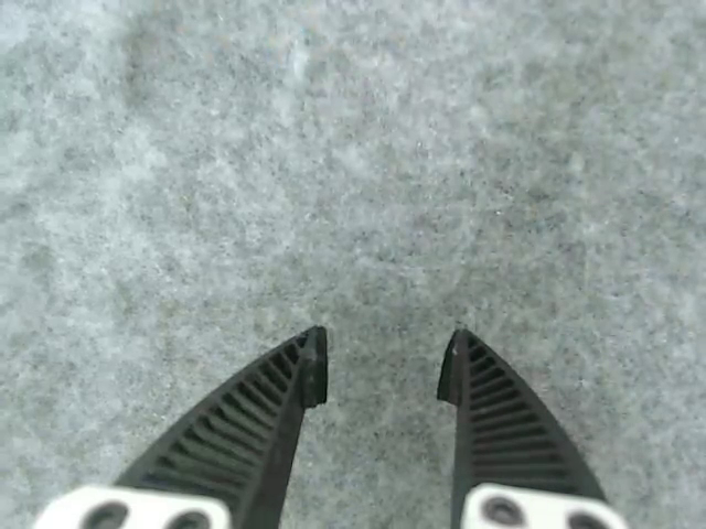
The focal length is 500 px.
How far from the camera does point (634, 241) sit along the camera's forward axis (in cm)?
13.8

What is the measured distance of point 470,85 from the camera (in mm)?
143

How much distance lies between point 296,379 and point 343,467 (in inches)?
1.61

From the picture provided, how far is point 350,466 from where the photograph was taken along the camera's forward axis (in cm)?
13.4

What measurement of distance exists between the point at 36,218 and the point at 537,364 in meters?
0.14

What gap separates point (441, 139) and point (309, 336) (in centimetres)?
6.7

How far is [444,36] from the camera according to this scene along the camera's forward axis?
0.14 m

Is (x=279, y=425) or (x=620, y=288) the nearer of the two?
(x=279, y=425)

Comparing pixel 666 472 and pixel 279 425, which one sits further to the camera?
pixel 666 472

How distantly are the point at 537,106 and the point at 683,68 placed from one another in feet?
0.14

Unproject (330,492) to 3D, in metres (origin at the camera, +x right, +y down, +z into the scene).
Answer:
(-0.004, 0.062, 0.133)

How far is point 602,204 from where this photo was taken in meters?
0.14

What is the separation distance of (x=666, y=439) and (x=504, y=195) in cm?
7.8

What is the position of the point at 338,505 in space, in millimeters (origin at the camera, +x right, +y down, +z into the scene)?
(-2, 65, 133)

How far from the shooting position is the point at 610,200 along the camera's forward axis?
13.9cm

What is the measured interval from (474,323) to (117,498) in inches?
3.74

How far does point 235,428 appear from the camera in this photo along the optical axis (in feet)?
0.31

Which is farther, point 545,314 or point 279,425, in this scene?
point 545,314

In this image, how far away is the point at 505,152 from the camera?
0.14 meters

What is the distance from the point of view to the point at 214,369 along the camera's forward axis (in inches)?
5.35

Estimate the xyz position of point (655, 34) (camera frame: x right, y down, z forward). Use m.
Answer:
(0.088, -0.064, 0.143)
